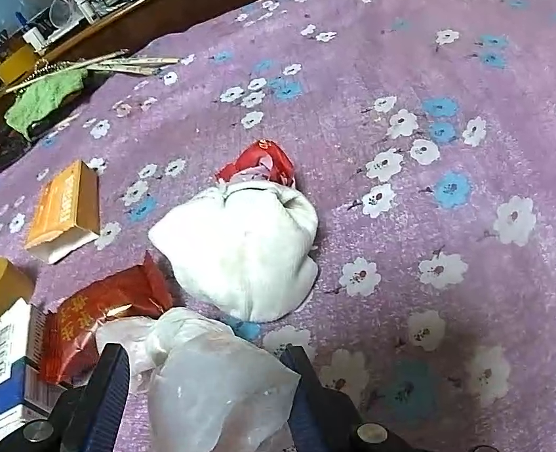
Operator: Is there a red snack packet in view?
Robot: Yes
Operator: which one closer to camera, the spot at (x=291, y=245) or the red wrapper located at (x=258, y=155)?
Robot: spot at (x=291, y=245)
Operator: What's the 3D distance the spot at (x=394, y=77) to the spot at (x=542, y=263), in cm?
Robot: 18.7
